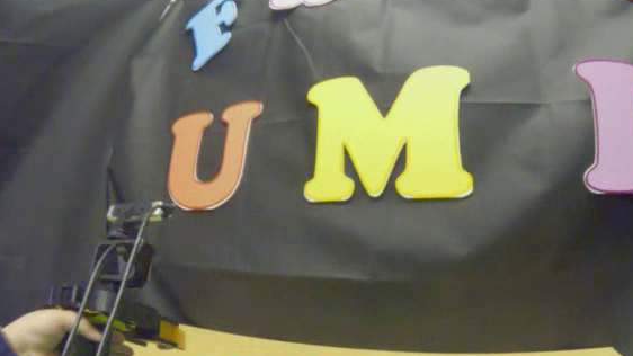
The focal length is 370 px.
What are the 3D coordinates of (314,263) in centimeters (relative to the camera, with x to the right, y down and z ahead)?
(-0.7, 19.9, 74.8)

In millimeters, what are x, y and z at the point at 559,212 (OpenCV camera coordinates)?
(431, 57, 545)

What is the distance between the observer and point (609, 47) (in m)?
0.565

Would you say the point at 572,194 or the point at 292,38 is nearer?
the point at 572,194

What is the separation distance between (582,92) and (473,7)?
36.9 cm

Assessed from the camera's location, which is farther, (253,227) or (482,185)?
(253,227)

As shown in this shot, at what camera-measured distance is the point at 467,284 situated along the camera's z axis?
60.8cm

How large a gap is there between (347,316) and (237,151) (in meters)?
0.516

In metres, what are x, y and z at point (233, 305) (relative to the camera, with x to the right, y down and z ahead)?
(-0.220, 0.335, 0.829)

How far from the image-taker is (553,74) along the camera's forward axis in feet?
2.009

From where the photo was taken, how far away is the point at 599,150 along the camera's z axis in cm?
52.1

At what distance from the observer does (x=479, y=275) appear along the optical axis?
60.0 centimetres

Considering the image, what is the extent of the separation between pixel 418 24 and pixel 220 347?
37.55 inches

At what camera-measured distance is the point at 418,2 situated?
81.9 centimetres

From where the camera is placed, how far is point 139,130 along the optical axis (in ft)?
3.406

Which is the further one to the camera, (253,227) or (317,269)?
(253,227)

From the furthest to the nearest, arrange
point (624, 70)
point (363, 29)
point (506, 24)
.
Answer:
1. point (363, 29)
2. point (506, 24)
3. point (624, 70)

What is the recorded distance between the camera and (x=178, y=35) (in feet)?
3.584

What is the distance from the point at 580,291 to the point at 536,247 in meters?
0.137

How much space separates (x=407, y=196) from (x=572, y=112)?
38.5cm

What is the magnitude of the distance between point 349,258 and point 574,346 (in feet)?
1.668

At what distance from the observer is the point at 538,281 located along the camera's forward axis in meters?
0.551

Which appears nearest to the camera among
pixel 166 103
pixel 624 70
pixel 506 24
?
pixel 624 70
